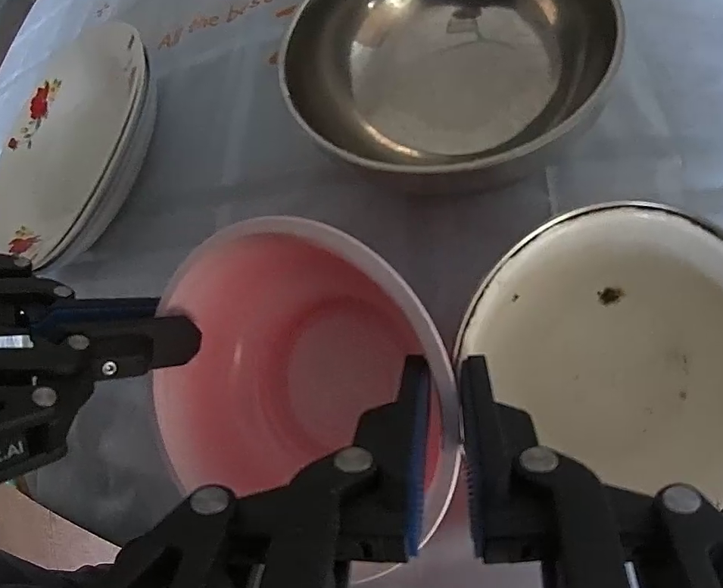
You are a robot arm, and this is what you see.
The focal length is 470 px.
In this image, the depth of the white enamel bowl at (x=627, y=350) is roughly 0.15 m.
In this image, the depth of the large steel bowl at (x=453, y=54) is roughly 0.17 m.
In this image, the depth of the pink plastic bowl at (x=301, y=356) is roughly 0.18 m.
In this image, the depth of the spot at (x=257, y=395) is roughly 0.18 m.
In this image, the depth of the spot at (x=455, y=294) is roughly 0.18 m.
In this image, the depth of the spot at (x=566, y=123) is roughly 0.12 m.
